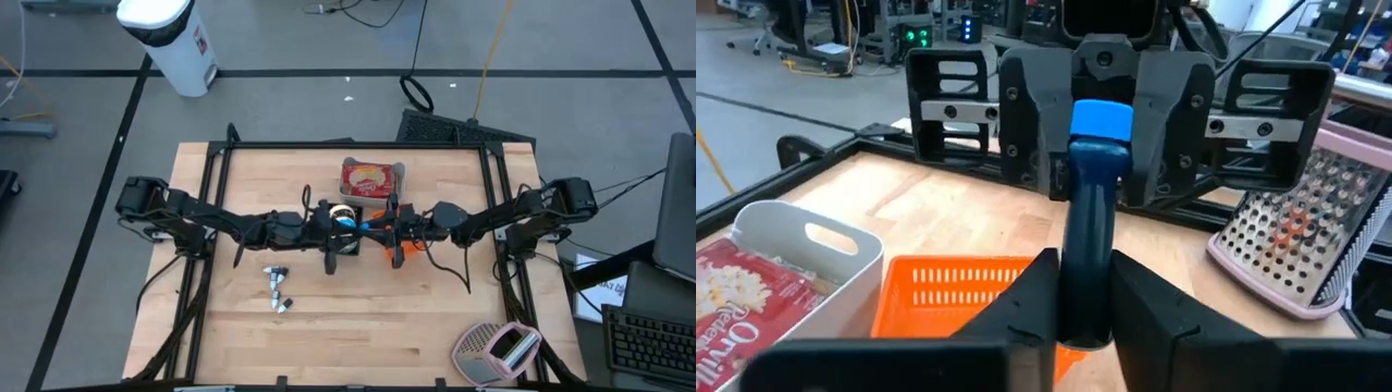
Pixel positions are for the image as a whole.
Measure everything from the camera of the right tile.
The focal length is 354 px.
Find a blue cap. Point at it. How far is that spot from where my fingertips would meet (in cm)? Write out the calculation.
Where the fingertips would meet: at (1079, 261), depth ≈ 11.0 cm
Blue cap: at (1100, 118), depth ≈ 9.9 cm
Forward = object depth - fingertip depth = 9.9 - 11.0 = -1.1 cm
Right of the fingertips ≈ 0.5 cm
Down from the fingertips ≈ -4.2 cm
Straight-line distance = √(forward² + right² + down²) = √((-1.1)² + 0.5² + (-4.2)²) = 4.4 cm
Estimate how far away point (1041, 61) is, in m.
0.145
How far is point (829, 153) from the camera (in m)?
0.522
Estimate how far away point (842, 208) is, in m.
0.448
